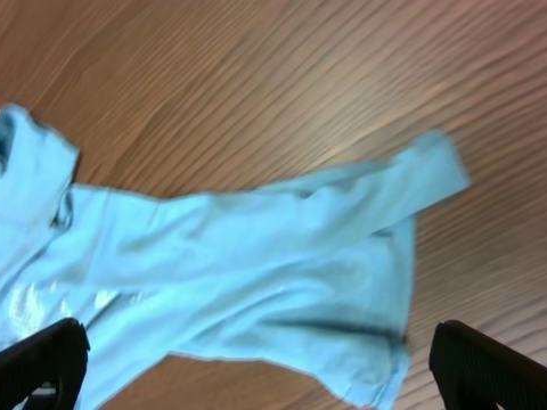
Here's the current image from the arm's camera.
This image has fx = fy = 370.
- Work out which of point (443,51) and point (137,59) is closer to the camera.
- point (443,51)
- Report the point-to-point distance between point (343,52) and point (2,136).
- 36.7cm
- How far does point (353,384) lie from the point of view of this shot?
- 28.6cm
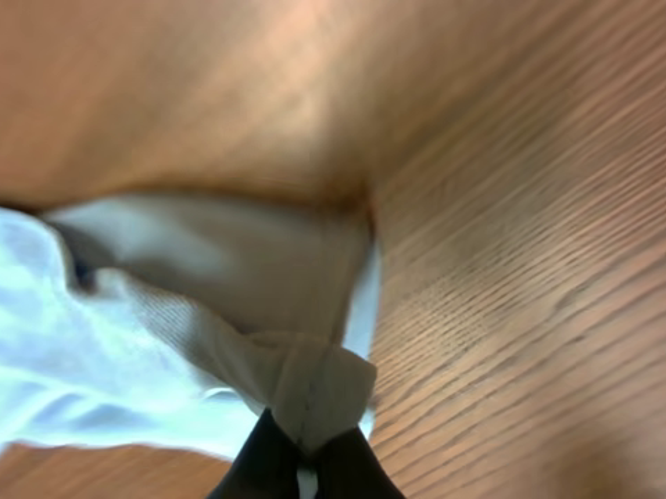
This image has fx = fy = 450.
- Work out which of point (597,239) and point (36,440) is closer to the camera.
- point (597,239)
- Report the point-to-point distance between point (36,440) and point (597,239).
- 30.5cm
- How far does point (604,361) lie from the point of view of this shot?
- 21.1cm
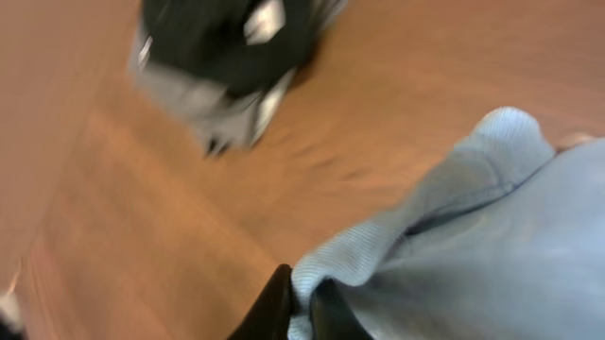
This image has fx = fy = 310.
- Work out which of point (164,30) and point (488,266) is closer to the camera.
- point (488,266)
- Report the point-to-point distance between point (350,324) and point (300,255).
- 24.1cm
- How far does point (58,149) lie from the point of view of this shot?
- 62.4cm
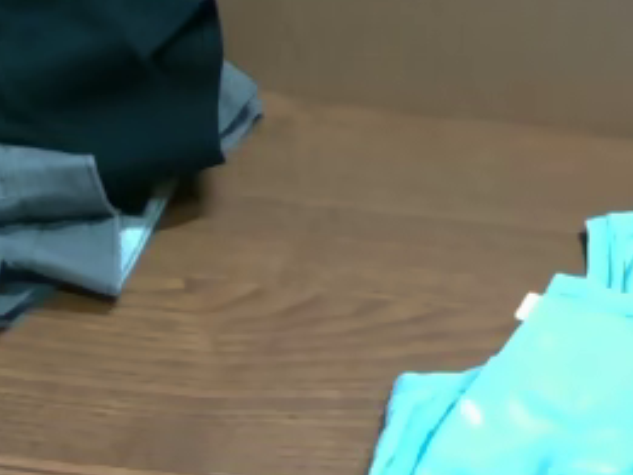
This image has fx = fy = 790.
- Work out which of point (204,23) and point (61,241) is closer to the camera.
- point (61,241)
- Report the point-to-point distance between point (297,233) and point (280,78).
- 19.7cm
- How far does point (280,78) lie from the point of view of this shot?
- 60.0cm
